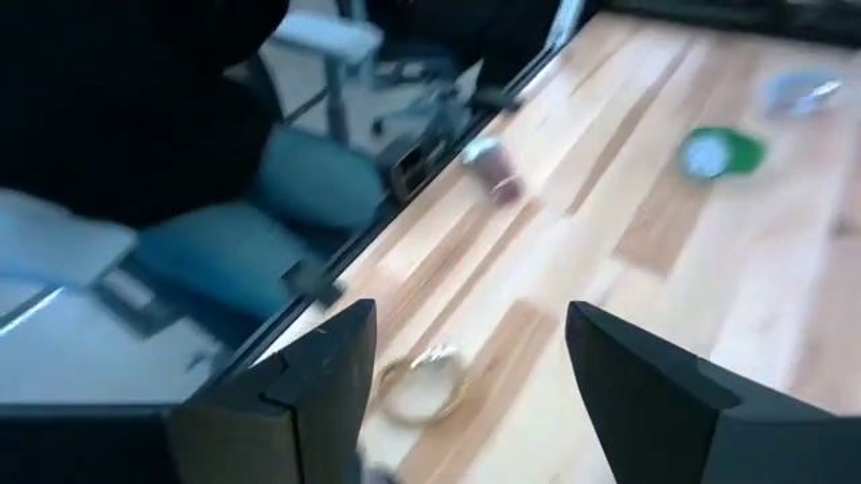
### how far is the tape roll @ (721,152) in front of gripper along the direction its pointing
28.6 cm

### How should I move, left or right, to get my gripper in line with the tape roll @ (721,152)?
right

